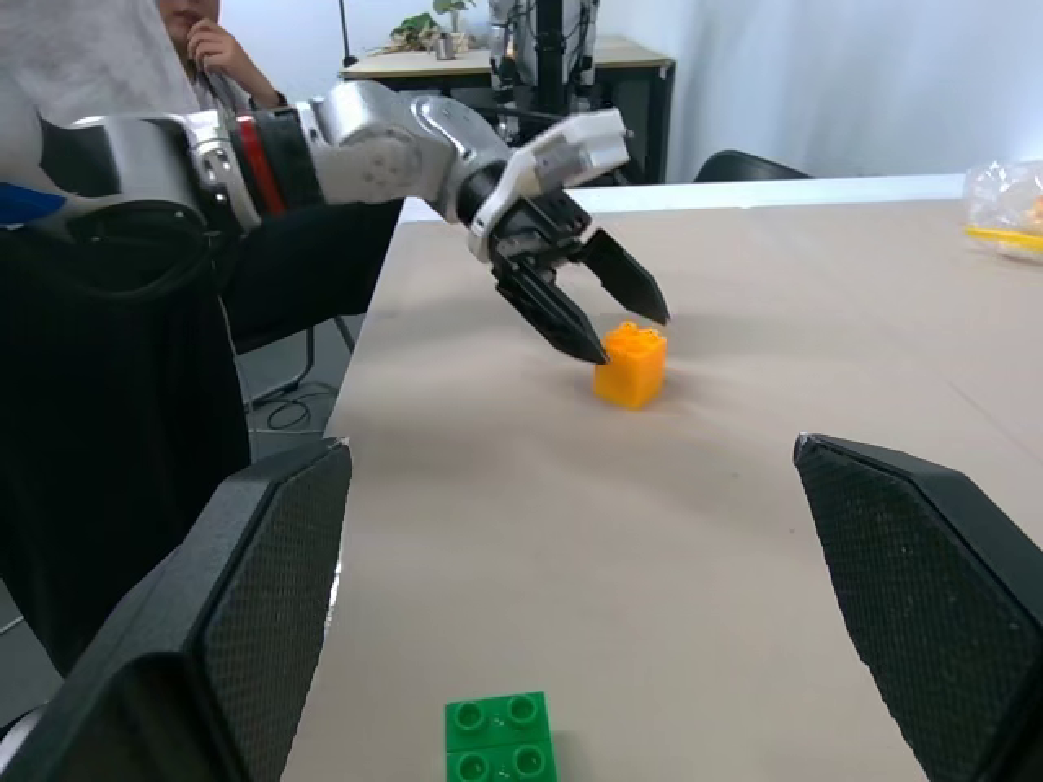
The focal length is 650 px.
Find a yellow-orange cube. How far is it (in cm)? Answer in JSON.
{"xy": [628, 382], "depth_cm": 36.9}
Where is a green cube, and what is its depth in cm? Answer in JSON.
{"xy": [483, 724], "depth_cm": 18.2}
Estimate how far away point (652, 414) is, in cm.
37.0
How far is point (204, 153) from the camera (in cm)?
35.7
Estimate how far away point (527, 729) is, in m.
0.18
